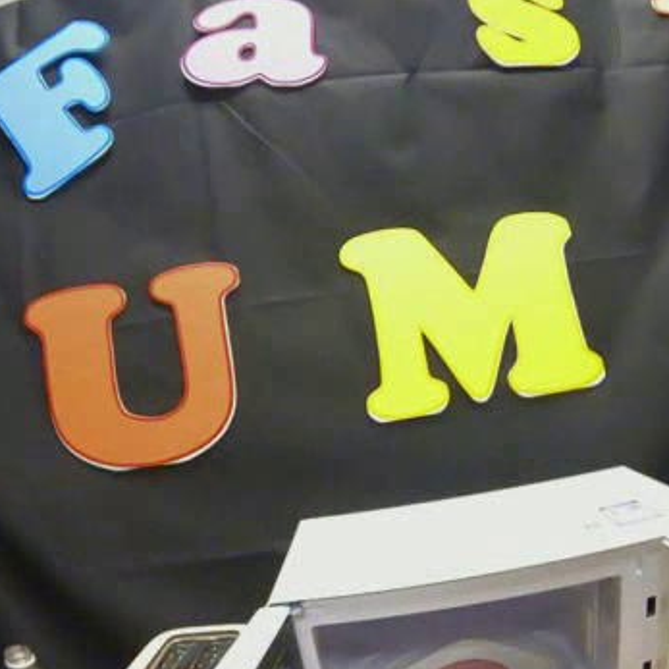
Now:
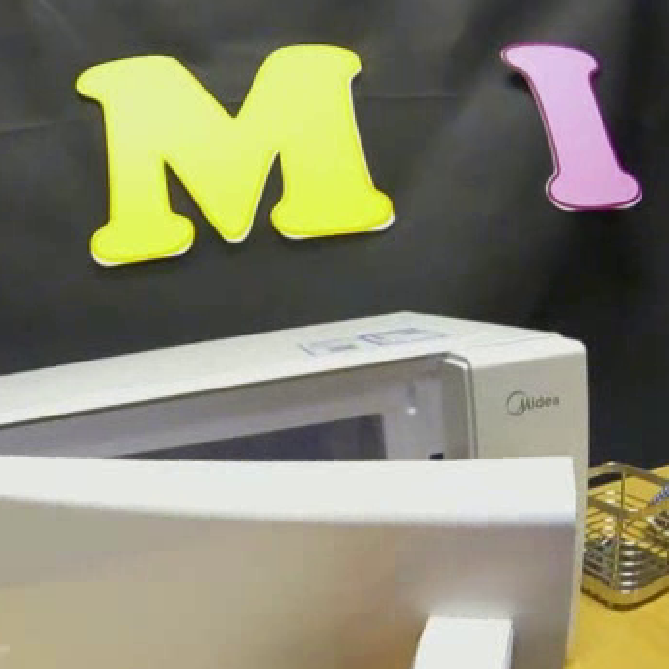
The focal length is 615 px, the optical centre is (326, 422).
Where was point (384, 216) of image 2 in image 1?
[597, 374]
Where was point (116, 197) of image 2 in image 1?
[385, 363]
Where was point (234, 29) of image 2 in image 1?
[461, 196]
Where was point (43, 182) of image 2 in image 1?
[321, 346]
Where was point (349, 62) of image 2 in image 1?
[561, 228]
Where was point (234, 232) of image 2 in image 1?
[480, 393]
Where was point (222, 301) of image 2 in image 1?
[472, 450]
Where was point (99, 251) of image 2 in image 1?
[374, 410]
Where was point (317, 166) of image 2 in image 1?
[542, 332]
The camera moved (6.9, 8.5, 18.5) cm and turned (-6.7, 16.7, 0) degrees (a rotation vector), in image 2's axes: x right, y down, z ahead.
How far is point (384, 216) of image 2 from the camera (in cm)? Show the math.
Same point in image 1: (597, 374)
Lens distortion: too large to triangulate
Depth by eye ≈ 65.9 cm
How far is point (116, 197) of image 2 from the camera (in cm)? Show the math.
Same point in image 1: (385, 363)
Lens distortion: too large to triangulate
Depth by eye ≈ 58.0 cm
